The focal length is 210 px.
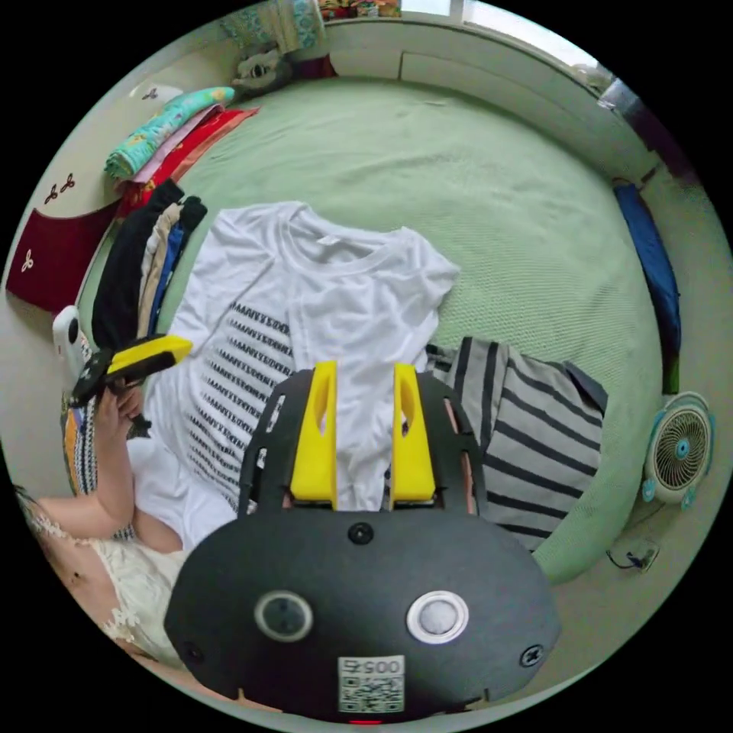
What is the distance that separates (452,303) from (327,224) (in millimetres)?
227

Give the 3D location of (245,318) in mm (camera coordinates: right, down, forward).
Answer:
(-188, -79, 285)

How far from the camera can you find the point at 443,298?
0.877ft

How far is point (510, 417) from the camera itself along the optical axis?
0.626 ft

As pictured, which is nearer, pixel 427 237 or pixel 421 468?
pixel 421 468

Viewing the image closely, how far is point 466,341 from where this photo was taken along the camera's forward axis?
8.82 inches

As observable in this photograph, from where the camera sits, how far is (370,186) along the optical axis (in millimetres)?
294

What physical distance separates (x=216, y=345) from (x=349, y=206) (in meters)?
0.312

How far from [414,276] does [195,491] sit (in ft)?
1.733

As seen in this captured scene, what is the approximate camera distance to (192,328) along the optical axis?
0.287m

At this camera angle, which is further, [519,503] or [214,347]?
[214,347]

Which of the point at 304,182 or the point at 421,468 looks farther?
the point at 304,182

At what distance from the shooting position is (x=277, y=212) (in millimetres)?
294

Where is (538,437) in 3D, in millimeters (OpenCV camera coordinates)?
(186, 73, 185)

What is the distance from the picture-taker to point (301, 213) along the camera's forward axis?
0.294 meters

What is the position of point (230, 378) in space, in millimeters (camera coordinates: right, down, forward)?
(-213, 10, 284)

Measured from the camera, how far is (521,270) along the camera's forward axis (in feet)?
0.877

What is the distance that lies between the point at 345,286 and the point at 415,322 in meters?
0.107

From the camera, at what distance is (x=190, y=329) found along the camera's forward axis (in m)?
0.287

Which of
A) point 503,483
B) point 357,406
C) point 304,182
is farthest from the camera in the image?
point 304,182

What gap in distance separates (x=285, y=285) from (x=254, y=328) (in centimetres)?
7.9

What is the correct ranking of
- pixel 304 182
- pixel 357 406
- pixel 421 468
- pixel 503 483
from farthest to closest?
1. pixel 304 182
2. pixel 357 406
3. pixel 503 483
4. pixel 421 468

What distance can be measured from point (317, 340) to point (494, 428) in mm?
234
